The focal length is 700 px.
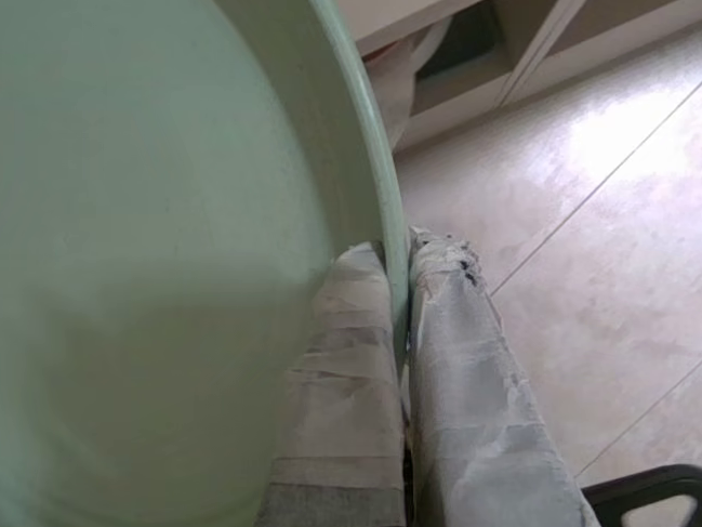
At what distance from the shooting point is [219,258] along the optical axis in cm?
18.2

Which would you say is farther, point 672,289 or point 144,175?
point 672,289

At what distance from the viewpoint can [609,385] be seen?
3.945 ft

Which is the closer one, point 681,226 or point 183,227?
point 183,227

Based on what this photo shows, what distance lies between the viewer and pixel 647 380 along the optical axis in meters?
1.193

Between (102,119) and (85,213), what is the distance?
0.086ft

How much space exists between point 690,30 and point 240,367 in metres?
1.171

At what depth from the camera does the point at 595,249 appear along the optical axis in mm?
1177

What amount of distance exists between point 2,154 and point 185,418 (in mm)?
89

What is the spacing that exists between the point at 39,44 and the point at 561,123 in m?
1.082

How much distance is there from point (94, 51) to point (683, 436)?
1.260 metres

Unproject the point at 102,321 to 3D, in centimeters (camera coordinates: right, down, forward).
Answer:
(-7.0, 1.7, 19.5)

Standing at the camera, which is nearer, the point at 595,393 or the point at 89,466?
the point at 89,466

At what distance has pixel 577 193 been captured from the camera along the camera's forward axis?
1170 mm

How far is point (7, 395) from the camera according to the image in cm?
20.5

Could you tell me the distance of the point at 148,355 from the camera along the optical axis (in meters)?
0.193

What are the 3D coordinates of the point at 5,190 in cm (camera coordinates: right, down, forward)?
(-9.7, -2.0, 19.4)

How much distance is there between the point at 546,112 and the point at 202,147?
1.068m

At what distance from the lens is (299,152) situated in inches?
6.70

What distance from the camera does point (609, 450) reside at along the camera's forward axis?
48.00 inches

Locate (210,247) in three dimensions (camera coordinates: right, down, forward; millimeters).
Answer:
(-37, -4, 182)
